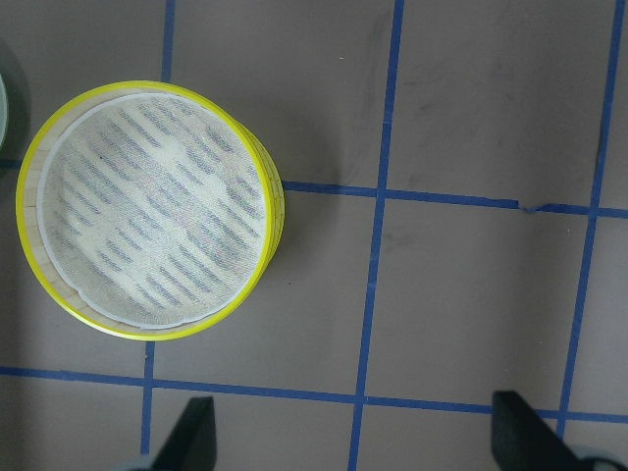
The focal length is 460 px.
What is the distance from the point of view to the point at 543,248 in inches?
20.04

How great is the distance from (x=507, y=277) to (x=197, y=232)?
34.1 centimetres

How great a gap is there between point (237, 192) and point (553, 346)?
0.40 metres

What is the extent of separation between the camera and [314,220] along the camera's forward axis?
0.51 metres

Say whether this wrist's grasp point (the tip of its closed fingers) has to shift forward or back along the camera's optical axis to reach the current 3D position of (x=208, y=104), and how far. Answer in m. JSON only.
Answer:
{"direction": "forward", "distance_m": 0.211}

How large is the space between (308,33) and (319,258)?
0.793 feet

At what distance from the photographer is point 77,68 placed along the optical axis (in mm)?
488

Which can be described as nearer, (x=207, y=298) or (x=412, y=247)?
(x=207, y=298)

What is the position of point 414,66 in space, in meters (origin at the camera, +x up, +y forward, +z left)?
(0.181, 0.488, -0.105)

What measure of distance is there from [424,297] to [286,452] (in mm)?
243

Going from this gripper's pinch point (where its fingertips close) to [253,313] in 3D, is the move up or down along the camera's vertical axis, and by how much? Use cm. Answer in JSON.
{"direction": "down", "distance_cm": 3.1}

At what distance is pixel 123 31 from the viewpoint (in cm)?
48.5

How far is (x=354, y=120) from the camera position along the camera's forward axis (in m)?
0.49

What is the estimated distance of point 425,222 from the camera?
0.51 metres

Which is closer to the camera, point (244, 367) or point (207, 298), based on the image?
point (207, 298)

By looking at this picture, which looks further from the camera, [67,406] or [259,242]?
[67,406]

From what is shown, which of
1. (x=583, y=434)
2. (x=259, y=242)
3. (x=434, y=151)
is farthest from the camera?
(x=583, y=434)

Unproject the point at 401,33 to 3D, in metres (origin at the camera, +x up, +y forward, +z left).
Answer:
(0.215, 0.485, -0.091)

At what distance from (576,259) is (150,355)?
19.43 inches

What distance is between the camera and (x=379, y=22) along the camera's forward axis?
0.48 m

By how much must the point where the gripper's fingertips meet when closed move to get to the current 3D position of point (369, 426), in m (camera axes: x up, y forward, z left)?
(-0.164, 0.370, -0.050)

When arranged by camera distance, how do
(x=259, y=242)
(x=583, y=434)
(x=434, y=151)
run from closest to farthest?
(x=259, y=242)
(x=434, y=151)
(x=583, y=434)

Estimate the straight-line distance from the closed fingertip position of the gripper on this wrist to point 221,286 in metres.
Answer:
0.28

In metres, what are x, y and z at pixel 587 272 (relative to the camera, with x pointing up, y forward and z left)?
(-0.041, 0.512, -0.305)

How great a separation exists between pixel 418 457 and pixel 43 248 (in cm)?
45.7

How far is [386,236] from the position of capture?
507mm

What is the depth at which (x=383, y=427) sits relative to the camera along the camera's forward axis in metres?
0.53
